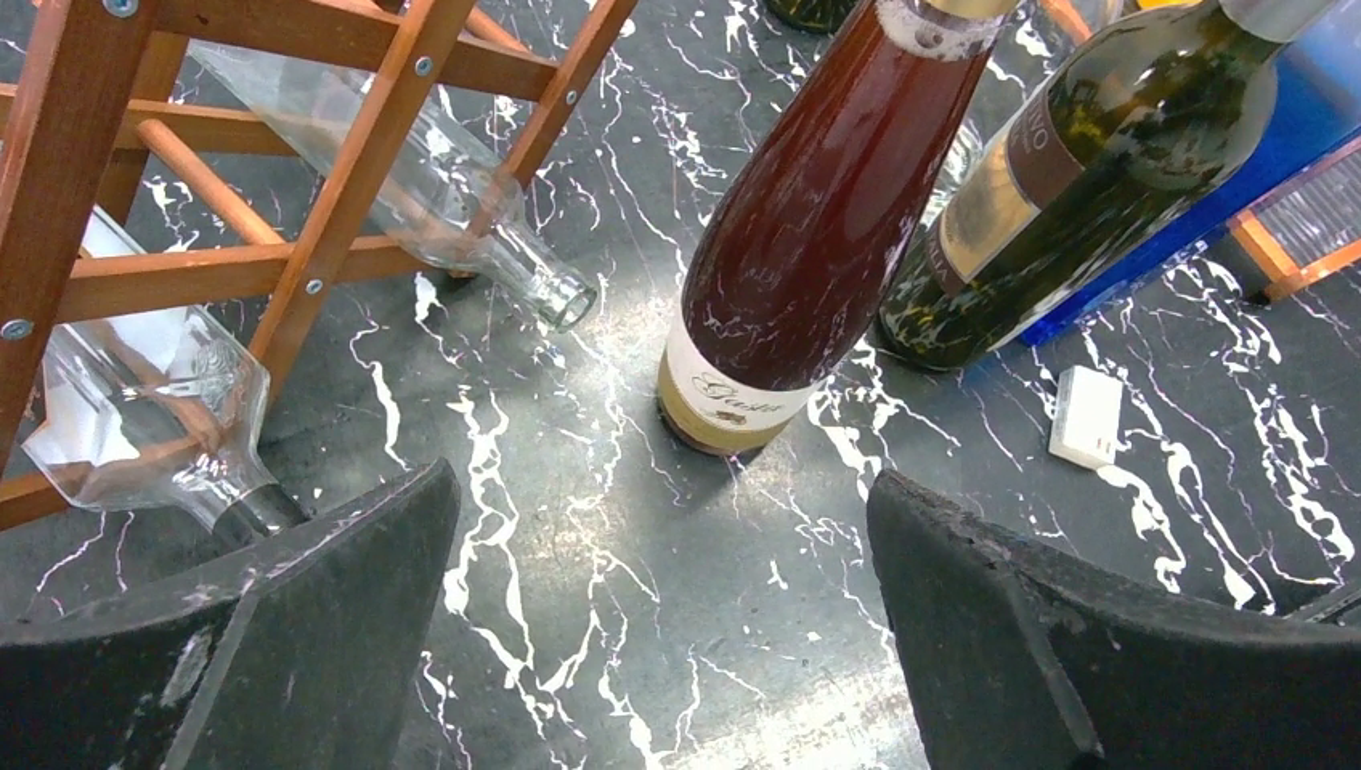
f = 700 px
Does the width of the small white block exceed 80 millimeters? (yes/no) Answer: No.
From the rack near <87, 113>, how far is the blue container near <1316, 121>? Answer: 410 millimeters.
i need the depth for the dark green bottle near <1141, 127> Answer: 241 millimeters.
